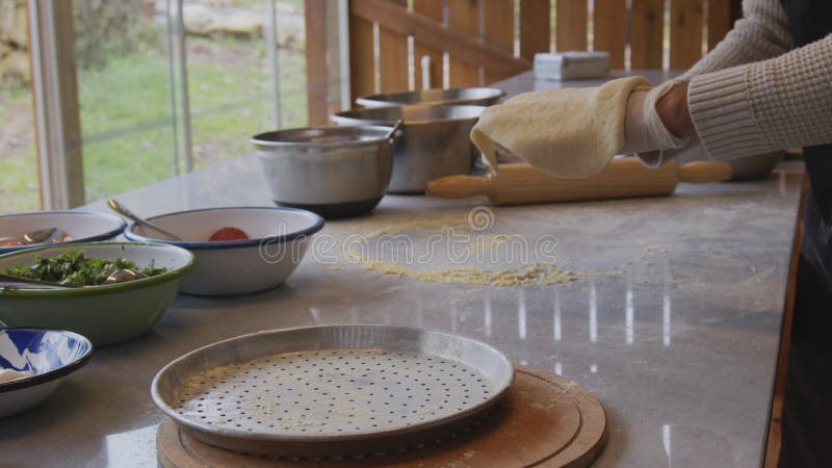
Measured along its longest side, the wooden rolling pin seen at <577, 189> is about 1.5 feet.
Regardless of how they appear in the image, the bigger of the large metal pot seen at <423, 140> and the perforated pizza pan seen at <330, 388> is the perforated pizza pan.
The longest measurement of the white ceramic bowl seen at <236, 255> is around 0.7 feet.
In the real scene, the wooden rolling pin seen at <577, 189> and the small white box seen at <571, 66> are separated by 4.7 feet, point to point.
